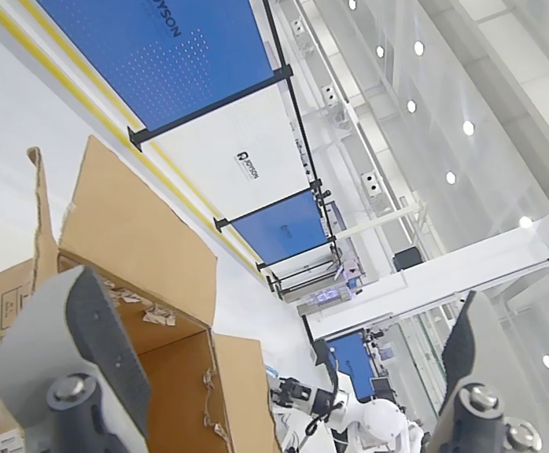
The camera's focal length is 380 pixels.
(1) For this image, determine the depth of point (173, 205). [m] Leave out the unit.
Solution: 3.084
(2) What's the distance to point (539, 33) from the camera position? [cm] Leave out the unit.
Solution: 531.0
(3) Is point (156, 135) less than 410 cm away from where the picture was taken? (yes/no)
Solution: Yes.
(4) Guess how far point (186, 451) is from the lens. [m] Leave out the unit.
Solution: 0.484
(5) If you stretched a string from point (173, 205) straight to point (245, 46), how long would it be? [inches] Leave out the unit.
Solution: 52.3
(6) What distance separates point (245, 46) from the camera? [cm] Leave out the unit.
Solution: 232.5
